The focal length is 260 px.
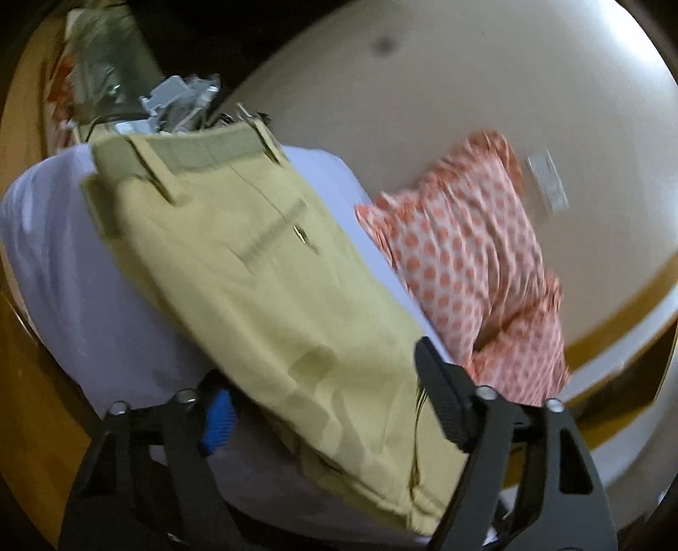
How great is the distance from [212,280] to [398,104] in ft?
2.15

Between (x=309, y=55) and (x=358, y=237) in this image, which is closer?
(x=358, y=237)

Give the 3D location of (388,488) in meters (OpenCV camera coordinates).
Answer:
(0.035, 0.149, 0.135)

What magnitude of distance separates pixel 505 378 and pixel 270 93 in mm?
1029

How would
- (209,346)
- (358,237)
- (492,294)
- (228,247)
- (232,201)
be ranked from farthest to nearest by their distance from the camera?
1. (492,294)
2. (358,237)
3. (232,201)
4. (228,247)
5. (209,346)

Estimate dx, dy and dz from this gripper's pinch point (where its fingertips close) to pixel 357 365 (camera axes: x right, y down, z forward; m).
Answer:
(0.012, 0.022, 0.029)

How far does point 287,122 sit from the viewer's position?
1.992ft

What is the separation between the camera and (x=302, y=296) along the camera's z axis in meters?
0.14

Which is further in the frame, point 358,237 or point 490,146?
point 490,146

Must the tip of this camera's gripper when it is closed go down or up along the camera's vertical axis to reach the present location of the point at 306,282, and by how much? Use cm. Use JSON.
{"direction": "up", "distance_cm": 3.2}

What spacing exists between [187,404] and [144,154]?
0.11m

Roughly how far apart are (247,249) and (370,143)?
586mm

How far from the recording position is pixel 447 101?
506mm

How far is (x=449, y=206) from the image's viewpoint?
0.49m

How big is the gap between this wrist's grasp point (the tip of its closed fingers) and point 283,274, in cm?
4.7

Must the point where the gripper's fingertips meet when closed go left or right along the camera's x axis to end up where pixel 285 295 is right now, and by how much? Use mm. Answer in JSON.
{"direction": "left", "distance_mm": 27}

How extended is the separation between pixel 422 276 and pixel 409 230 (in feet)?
0.30

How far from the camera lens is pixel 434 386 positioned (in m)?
0.09

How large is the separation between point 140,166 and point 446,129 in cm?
66.4

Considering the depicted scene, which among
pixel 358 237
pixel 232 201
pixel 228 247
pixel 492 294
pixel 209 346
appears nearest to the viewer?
pixel 209 346

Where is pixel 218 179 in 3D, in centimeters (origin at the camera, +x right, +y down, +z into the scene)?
(-7.1, -5.8, 13.6)

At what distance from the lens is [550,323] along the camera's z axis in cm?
58.2

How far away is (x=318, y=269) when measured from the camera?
174 millimetres

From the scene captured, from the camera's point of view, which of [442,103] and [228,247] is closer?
[228,247]

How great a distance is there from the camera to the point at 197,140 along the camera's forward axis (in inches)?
5.14

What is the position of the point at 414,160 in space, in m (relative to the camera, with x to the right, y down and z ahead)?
(0.192, -0.294, 0.590)

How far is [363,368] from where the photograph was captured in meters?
0.17
